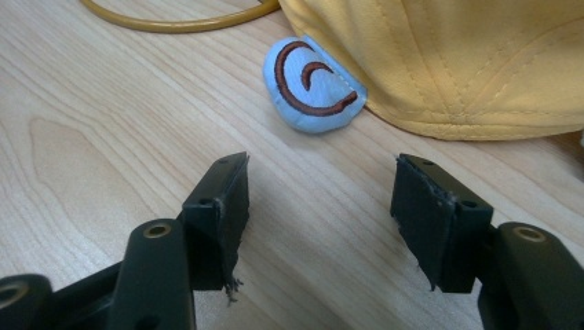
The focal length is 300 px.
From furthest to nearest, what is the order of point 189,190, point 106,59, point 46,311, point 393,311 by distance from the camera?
point 106,59 → point 189,190 → point 393,311 → point 46,311

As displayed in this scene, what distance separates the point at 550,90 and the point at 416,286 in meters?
0.082

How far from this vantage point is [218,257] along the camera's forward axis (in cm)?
7.0

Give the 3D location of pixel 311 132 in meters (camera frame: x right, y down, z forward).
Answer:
(0.008, -0.013, 0.123)

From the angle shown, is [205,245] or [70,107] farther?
[70,107]

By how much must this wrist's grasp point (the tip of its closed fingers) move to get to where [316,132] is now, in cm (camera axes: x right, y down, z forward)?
(0.1, -2.0, 1.1)

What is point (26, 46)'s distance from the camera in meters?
0.155

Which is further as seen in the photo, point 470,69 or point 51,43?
point 51,43

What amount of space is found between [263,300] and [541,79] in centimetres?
12.0

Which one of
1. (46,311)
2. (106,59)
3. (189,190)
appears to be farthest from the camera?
(106,59)

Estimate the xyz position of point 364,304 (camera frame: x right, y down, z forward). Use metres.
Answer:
(0.023, 0.045, 0.096)

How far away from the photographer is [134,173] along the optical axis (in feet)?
0.389

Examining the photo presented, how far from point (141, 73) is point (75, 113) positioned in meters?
0.034

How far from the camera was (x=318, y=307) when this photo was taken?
96mm

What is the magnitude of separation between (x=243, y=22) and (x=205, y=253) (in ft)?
0.442

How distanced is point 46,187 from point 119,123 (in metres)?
0.037

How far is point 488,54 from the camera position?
0.331ft

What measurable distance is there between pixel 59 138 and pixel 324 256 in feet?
0.396

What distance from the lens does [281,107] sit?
0.387 feet

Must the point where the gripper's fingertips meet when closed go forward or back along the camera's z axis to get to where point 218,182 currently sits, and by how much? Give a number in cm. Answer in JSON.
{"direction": "back", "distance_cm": 3.6}

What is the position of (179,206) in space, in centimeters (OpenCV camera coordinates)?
(-4.2, 1.6, 11.2)

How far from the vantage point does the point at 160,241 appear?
0.205ft

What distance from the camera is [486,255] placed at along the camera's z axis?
2.61 inches

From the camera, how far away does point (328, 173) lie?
119 millimetres

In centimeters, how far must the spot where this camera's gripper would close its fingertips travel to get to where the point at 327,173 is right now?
0.9

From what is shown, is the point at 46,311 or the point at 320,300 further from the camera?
the point at 320,300

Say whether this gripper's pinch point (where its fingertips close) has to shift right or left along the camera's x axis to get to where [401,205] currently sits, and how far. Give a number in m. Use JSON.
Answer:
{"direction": "right", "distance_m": 0.024}
